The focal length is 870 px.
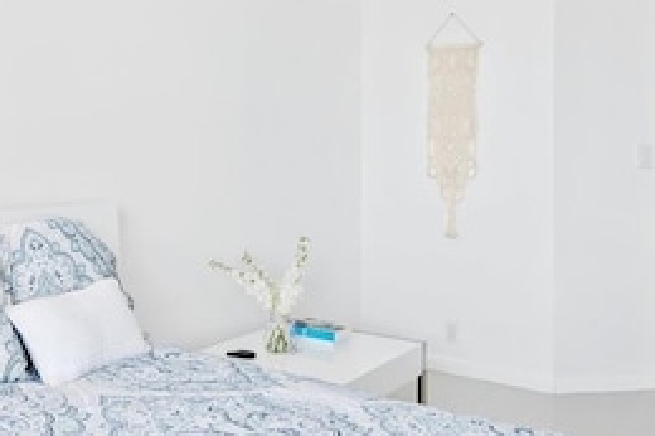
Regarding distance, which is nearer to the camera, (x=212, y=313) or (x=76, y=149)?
(x=76, y=149)

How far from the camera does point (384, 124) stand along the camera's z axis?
4922 mm

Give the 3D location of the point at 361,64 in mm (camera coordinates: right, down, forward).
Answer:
(186, -877, 4938)

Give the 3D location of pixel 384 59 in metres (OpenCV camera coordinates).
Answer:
(0.31, -0.90, 4.90)

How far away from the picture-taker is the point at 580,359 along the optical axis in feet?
15.0

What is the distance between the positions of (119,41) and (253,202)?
1.07m

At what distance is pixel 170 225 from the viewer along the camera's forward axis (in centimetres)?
350

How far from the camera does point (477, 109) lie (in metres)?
4.68

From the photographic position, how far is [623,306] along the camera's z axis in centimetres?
463

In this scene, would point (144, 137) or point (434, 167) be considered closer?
point (144, 137)

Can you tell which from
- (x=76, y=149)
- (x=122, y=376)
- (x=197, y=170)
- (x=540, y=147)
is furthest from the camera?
(x=540, y=147)

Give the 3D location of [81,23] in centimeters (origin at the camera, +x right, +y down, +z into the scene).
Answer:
(-89, -70, 307)

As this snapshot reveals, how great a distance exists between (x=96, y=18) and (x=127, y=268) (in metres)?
0.95

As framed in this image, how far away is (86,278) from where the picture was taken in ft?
8.81

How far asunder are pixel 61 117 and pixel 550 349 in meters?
2.78

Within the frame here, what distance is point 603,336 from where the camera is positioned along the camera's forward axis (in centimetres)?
460

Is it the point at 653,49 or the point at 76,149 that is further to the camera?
the point at 653,49

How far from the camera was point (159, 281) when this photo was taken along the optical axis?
345 cm

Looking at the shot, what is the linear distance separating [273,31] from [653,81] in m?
2.00

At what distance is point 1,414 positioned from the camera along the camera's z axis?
203 centimetres

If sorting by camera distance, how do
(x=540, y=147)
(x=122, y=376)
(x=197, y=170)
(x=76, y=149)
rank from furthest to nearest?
(x=540, y=147)
(x=197, y=170)
(x=76, y=149)
(x=122, y=376)

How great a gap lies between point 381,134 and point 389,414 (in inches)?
119

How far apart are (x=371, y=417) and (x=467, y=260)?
9.18ft
